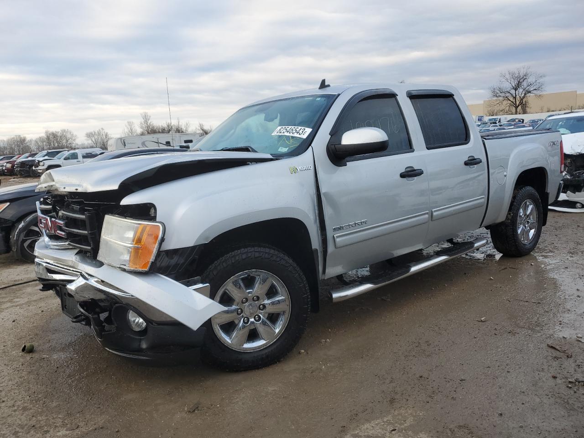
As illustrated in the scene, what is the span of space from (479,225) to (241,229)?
2.87 m

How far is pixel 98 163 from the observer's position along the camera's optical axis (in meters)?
3.28

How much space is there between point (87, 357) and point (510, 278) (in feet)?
13.2

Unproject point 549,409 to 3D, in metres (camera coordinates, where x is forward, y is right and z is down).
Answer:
(2.64, 1.38, 1.02)

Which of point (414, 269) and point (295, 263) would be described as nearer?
point (295, 263)

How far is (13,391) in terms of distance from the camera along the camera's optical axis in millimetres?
3164

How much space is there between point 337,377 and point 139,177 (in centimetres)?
173

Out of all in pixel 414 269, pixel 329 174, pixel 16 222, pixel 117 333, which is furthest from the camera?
pixel 16 222

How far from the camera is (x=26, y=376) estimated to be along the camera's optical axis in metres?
3.37

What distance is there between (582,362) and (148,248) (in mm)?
2788

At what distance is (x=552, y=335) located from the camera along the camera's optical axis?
3.59m

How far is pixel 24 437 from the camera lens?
2627mm

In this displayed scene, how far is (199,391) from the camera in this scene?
3.03 metres

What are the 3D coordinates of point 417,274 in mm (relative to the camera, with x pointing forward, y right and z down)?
(5398, 1379, 608)

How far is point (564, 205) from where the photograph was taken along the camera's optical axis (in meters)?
9.14

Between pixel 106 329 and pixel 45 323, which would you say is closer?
pixel 106 329

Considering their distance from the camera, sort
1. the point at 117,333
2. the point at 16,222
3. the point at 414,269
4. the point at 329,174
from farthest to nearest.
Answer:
the point at 16,222 > the point at 414,269 > the point at 329,174 > the point at 117,333

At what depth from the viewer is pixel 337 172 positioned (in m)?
3.54

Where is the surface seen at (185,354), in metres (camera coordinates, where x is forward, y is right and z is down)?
(2.84, -0.61, 0.78)

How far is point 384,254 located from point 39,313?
3272 millimetres

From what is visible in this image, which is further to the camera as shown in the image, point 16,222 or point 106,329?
point 16,222

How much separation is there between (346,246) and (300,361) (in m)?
0.88

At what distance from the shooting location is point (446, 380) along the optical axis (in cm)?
301
